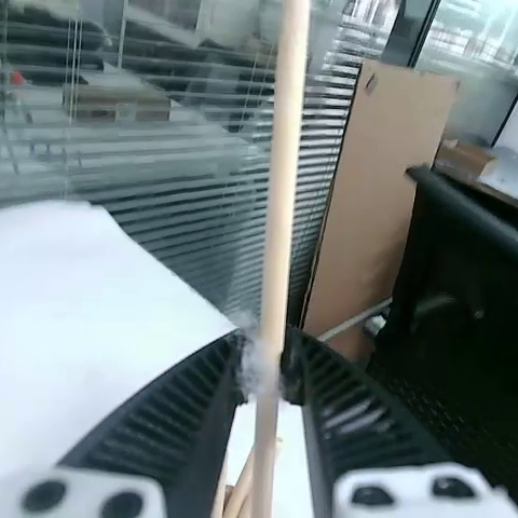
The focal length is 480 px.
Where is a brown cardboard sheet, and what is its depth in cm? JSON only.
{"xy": [399, 110], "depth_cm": 118.0}
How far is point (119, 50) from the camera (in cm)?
64.6
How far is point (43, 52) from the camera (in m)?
0.576
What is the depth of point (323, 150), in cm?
109.1
